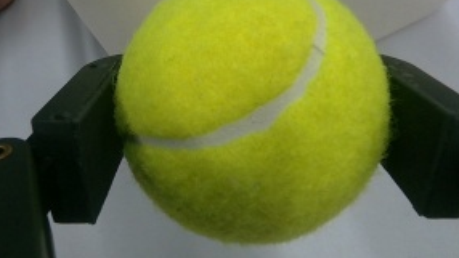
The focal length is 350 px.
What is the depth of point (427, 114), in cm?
7.6
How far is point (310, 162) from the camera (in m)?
0.07
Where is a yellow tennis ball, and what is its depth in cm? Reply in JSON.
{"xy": [254, 103], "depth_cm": 6.8}
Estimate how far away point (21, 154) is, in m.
0.07
